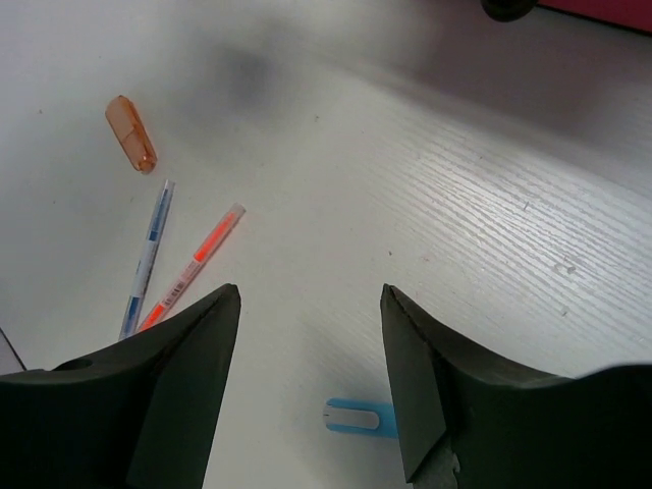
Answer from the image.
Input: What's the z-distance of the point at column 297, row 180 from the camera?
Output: I'd say 28.5 centimetres.
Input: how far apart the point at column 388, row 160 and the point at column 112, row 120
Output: Approximately 27.0 centimetres.
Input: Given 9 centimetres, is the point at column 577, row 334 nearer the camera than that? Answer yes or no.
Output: No
